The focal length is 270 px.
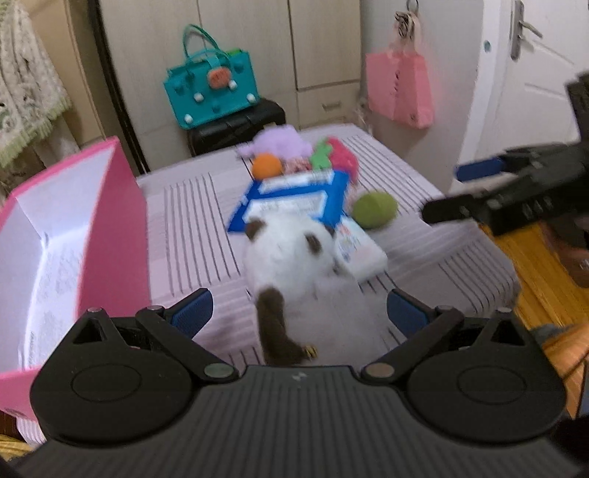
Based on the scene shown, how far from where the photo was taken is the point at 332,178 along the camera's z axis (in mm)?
279

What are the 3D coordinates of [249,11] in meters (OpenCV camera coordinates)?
(-0.180, -0.805, 0.785)

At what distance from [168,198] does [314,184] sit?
21.1 centimetres

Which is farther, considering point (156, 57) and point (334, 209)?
point (156, 57)

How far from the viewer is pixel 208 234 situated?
0.298 metres

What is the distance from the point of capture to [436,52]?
0.693 metres

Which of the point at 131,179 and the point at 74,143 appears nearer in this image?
the point at 131,179

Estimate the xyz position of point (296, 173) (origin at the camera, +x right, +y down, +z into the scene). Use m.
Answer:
(0.000, -0.062, 0.320)

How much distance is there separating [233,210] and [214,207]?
2.7cm

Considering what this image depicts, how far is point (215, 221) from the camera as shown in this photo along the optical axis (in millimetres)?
312

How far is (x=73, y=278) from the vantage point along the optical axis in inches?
9.87

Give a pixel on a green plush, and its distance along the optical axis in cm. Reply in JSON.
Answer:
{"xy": [375, 209], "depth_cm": 27.4}

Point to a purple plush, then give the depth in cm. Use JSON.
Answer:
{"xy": [276, 142], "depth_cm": 37.7}

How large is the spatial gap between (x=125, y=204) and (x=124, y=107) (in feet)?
2.829

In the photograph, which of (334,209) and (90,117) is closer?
(334,209)

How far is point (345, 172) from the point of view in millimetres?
289

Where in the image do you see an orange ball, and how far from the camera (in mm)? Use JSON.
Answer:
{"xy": [267, 165], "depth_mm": 335}

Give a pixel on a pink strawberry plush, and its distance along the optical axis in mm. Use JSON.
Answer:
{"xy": [341, 156], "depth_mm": 298}

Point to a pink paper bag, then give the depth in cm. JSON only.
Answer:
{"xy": [401, 88], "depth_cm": 85.5}

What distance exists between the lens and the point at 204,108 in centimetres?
81.9

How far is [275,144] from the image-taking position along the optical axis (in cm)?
37.5

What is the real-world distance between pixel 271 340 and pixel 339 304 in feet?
0.169

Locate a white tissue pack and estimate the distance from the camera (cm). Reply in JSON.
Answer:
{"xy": [360, 250], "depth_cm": 24.3}
